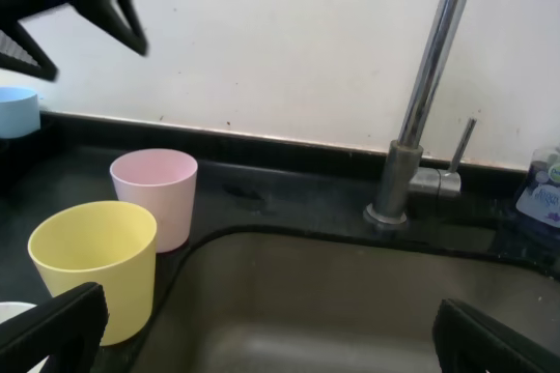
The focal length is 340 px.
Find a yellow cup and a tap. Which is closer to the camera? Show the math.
Yellow cup: at (90, 245), depth: about 25.7 cm
Tap: at (409, 177), depth: about 38.8 cm
Depths: 25.7 < 38.8
Answer: yellow cup
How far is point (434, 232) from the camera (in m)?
0.407
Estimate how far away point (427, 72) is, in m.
0.344
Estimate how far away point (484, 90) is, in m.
0.446
